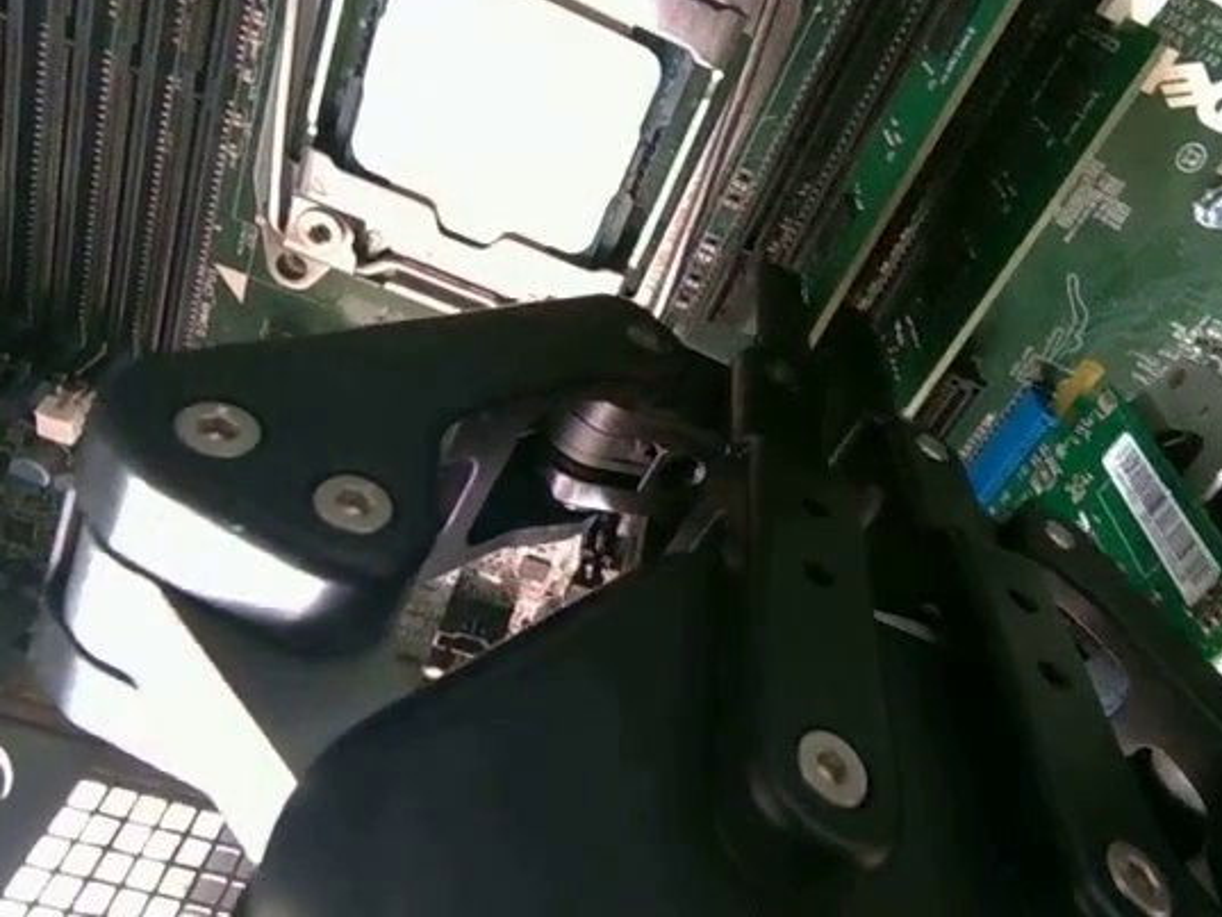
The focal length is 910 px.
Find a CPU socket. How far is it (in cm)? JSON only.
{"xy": [542, 39], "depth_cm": 14.1}
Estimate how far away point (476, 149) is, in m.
0.150
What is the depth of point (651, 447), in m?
0.117
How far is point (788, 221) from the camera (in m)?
0.162
